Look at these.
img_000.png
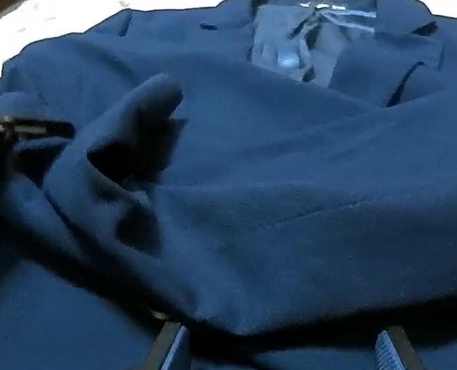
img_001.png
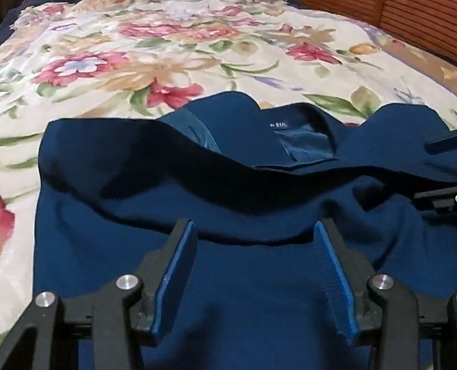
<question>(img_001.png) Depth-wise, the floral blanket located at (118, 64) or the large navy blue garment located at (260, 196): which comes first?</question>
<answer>large navy blue garment</answer>
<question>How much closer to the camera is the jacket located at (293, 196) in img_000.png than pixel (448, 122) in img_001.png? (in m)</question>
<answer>0.291</answer>
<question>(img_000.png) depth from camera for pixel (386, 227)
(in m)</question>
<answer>0.113</answer>
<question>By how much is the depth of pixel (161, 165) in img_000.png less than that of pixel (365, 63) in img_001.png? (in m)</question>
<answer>0.420</answer>
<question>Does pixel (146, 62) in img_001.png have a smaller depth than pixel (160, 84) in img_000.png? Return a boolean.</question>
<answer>False</answer>
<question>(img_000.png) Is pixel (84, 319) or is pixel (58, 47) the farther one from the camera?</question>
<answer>pixel (58, 47)</answer>
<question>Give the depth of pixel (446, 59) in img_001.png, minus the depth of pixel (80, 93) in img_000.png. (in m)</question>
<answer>0.359</answer>
